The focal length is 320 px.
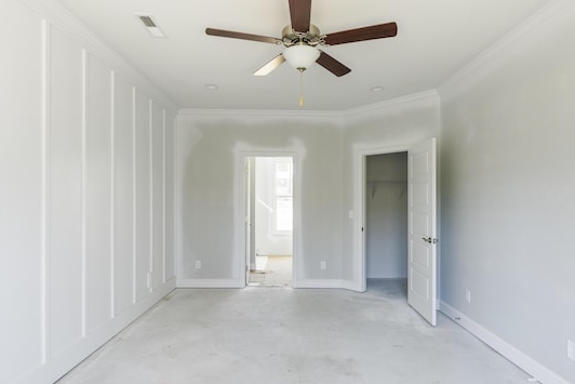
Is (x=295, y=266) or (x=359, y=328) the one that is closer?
(x=359, y=328)

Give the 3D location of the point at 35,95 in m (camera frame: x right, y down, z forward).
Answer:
(-1.65, -0.63, 2.17)

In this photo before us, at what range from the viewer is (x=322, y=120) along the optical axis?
4.89 meters

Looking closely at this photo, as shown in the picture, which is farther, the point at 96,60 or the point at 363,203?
the point at 363,203

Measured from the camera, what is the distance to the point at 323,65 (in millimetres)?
2452

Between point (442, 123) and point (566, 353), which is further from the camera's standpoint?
point (442, 123)

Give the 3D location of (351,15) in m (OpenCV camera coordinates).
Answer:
(0.46, -1.26, 2.30)

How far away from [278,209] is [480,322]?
5.13m

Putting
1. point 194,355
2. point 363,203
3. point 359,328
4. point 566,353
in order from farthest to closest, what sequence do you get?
point 363,203
point 359,328
point 194,355
point 566,353

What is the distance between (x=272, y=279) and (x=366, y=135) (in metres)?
2.77

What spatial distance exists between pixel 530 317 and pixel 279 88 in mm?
3246

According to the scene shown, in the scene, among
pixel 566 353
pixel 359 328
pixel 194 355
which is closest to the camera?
pixel 566 353

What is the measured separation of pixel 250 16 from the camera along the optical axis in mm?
2359

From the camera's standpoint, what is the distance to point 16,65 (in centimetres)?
203

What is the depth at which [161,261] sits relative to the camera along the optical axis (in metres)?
4.28

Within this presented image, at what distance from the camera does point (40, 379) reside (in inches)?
86.5

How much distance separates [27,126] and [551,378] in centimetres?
389

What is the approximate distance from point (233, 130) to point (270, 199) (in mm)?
2995

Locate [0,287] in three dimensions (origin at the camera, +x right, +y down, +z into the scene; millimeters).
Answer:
(-1634, 545, 1889)

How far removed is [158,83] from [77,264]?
2224 mm

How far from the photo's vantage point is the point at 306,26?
1.96m

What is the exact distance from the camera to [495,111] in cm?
281

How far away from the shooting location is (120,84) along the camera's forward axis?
323cm
